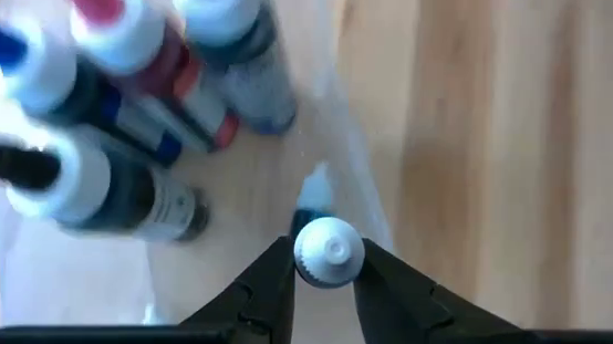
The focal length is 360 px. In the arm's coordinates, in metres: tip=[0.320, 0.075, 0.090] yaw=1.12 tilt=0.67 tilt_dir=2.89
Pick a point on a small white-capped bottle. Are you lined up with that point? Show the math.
Small white-capped bottle: at (328, 252)
Where the gripper would land if lowered straight down: (330, 257)
Offset right in the image ≈ 0.001 m
Offset up in the image ≈ -0.003 m
Image right, in the arm's axes = (cos(yaw), sin(yaw)) = (cos(1.12), sin(1.12)) = (0.436, 0.900)
Image up, in the arm's axes = (-sin(yaw), cos(yaw)) = (-0.900, 0.436)
Move = offset right × image right + offset up × image up = 0.001 × (0.436, 0.900) + (-0.003) × (-0.900, 0.436) = (0.003, 0.000) m
New position = tip + move = (0.320, 0.075) + (0.003, 0.000) = (0.323, 0.075) m
Distance to move = √(0.003² + 0.000²) = 0.003 m
Lined up (within 0.02 m)? 0.003 < 0.02, so yes
